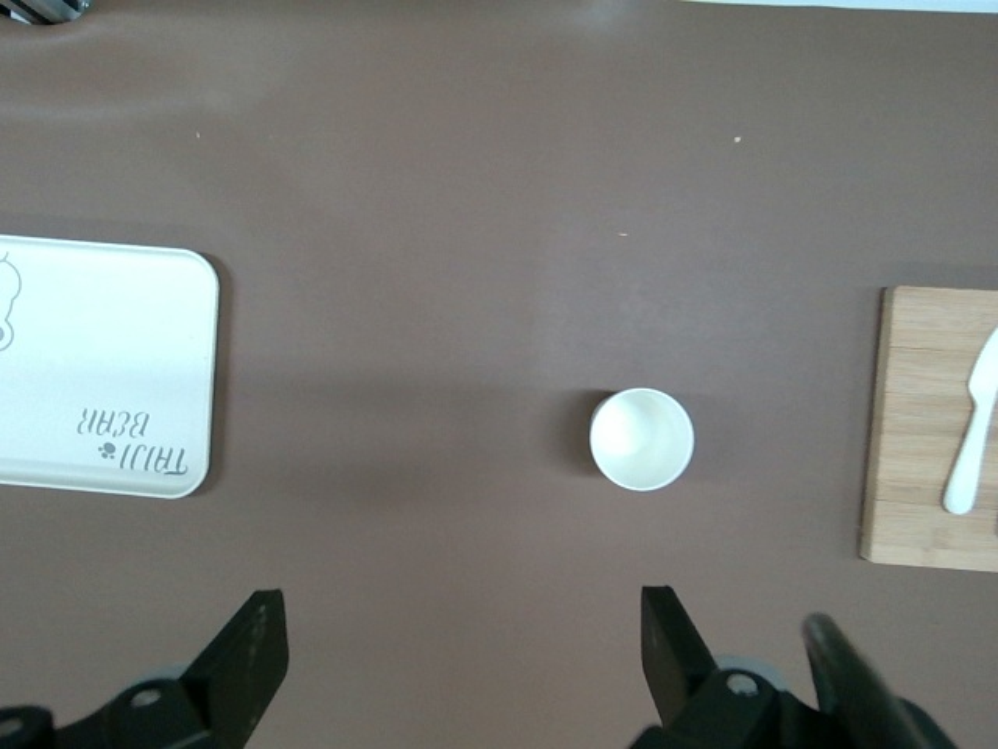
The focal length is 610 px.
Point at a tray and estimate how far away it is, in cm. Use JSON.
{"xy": [105, 323], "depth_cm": 53.8}
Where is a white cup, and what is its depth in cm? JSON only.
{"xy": [640, 428], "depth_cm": 51.8}
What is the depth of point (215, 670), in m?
0.11
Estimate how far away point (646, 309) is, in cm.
52.5
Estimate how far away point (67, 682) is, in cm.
55.4
